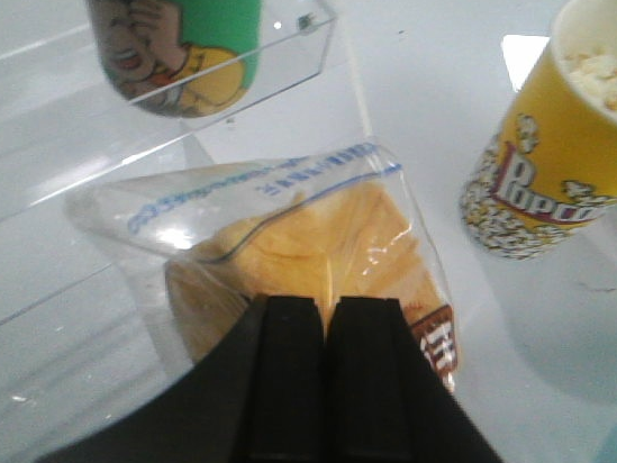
Input: What's the camera depth reading for the point at <29, 210> (cm)? Round it. Write numbers in words.
Output: forty-one centimetres
Input: What is the true 3D distance from the point at <543, 289> to the point at <416, 174> (cm)? Round it. Write numbers in words.
Output: fourteen centimetres
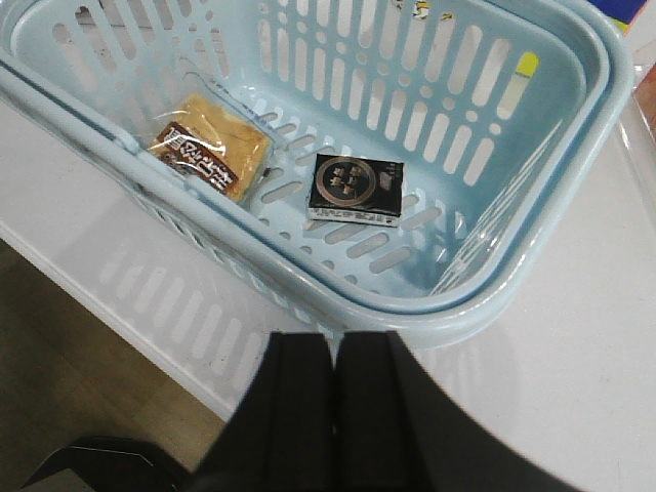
Input: What's the camera depth reading for the point at <516, 33> (cm)? Round it. Write numbers in words.
Output: thirty centimetres
Input: What is the true 3D distance from the point at <428, 321> to the point at <261, 269> (cm)? Round it. Write numbers in words.
Output: seven centimetres
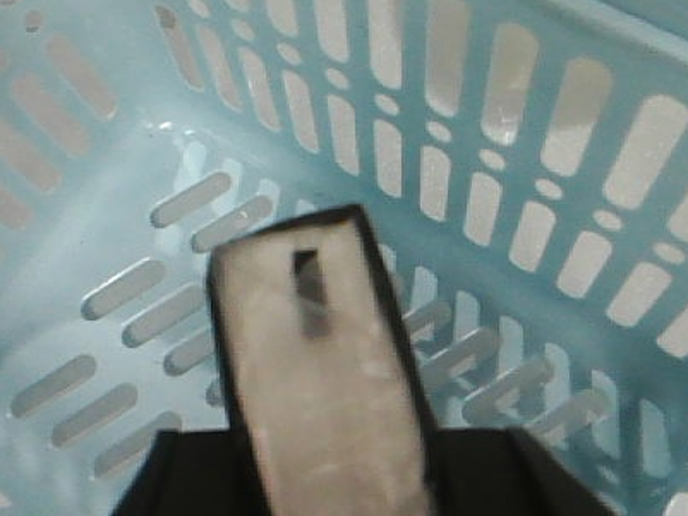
Input: What's the camera depth reading for the point at <246, 271> (cm)? Round it. Write numbers in words.
Output: eleven centimetres
Input: What is the true 3D distance from the point at <67, 263> to the point at <297, 107> (cm)? Round it. Write numbers in words.
Output: twelve centimetres
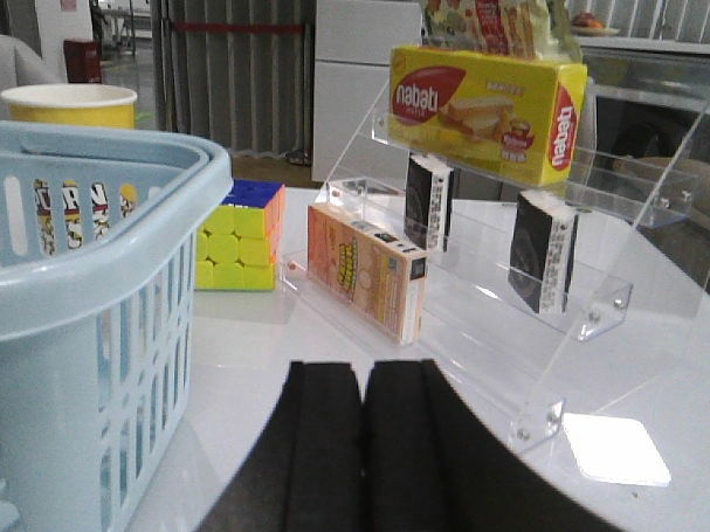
Input: What's the camera depth reading for the point at <409, 294> (cm)? Round it. Write numbers in words.
Output: forty-eight centimetres
Input: What is the true 3D distance from the point at <546, 98> to the point at <459, 420> (cm)? Round it. Write numbers in words.
Output: thirty-nine centimetres
